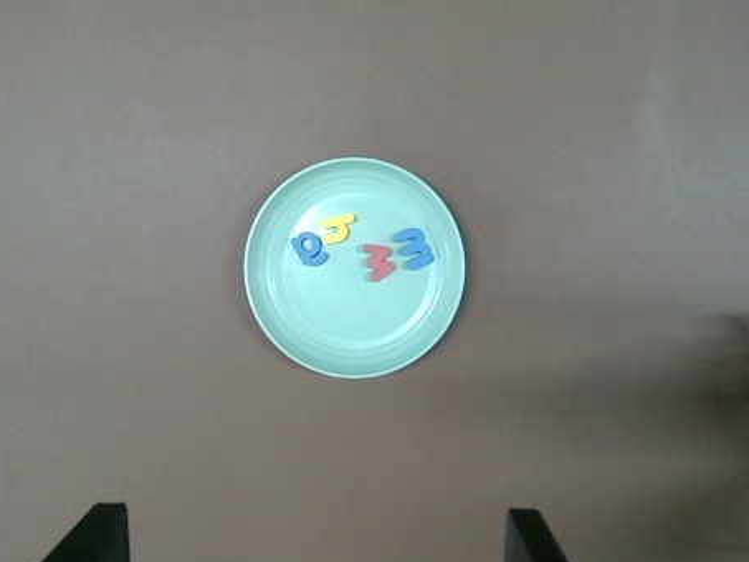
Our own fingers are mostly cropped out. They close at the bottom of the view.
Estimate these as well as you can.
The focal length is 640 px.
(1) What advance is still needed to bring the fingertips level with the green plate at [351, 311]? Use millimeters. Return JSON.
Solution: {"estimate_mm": 437}
